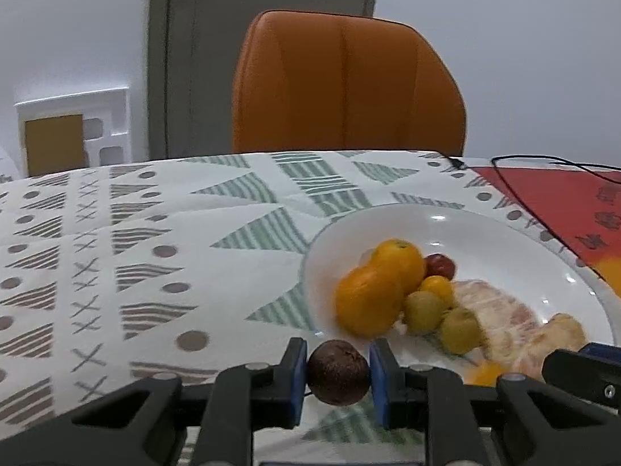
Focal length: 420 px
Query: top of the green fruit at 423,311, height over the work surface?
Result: About 3.0 centimetres
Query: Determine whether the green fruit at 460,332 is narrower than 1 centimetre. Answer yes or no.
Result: No
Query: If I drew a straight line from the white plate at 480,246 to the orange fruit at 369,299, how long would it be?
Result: About 12.9 centimetres
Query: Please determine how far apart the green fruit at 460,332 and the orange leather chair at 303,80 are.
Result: About 56.0 centimetres
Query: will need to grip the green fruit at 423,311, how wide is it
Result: About 2.4 centimetres
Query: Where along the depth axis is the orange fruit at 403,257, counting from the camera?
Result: About 27.0 centimetres
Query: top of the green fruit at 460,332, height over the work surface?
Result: About 2.8 centimetres
